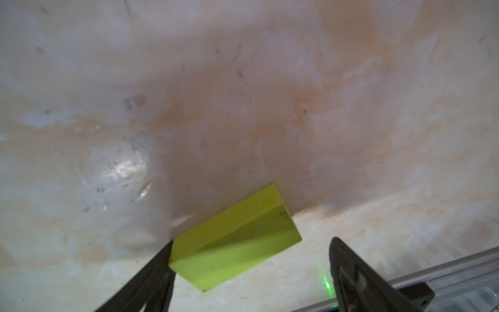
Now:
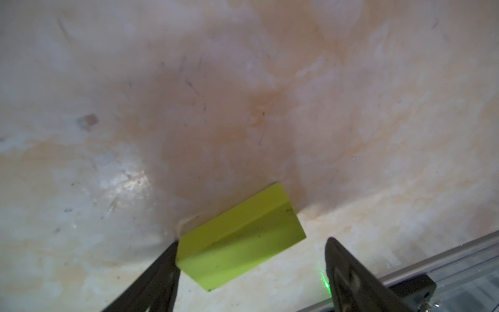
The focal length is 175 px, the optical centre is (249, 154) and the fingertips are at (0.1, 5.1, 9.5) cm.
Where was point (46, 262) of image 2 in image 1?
[70, 240]
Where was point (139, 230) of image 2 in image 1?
[166, 215]
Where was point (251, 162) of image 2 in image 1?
[284, 158]
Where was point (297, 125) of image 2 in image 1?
[334, 126]
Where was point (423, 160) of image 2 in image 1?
[444, 171]
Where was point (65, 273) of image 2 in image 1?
[87, 253]
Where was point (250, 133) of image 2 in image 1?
[289, 129]
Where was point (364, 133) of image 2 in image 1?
[395, 140]
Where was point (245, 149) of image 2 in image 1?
[281, 145]
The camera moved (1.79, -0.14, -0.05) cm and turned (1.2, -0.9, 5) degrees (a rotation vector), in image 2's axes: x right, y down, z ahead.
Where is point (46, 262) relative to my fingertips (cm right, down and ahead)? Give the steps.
In image 1: (70, 240)
Lens distortion: small
Without the rotation = (70, 240) rotated by (-1.2, 0.9, -5) degrees = (82, 258)
Shift in x = 82 - 46 = 36 px
Pixels from centre = 82 - 249 = -167 px
Depth = (focal length * move right - pixels from centre * move ahead) / shift = (175 * 1.79 - (-167) * (-0.05)) / 36 = (313.25 - 8.35) / 36 = 304.9 / 36 = 8.5 cm
Right of the camera ≈ -9.9 cm
Down from the camera ≈ 4.9 cm
From the fingertips = (right, down, depth) - fingertips = (-9.9, 4.9, 8.5) - (0.1, 5.1, 9.5) = (-10.0, -0.2, -1.0) cm
Is that point where the fingertips would close? no
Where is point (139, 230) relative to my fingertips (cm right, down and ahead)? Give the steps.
In image 1: (166, 215)
Lens distortion: small
Without the rotation = (166, 215) rotated by (-1.2, 0.9, -5) degrees = (174, 226)
Shift in x = 174 - 139 = 35 px
Pixels from centre = 174 - 249 = -75 px
Depth = (focal length * move right - pixels from centre * move ahead) / shift = (175 * 1.79 - (-75) * (-0.05)) / 35 = (313.25 - 3.75) / 35 = 309.5 / 35 = 8.8 cm
Right of the camera ≈ -5.6 cm
Down from the camera ≈ 3.6 cm
From the fingertips = (right, down, depth) - fingertips = (-5.6, 3.6, 8.8) - (0.1, 5.1, 9.5) = (-5.7, -1.5, -0.7) cm
Is that point where the fingertips would close? no
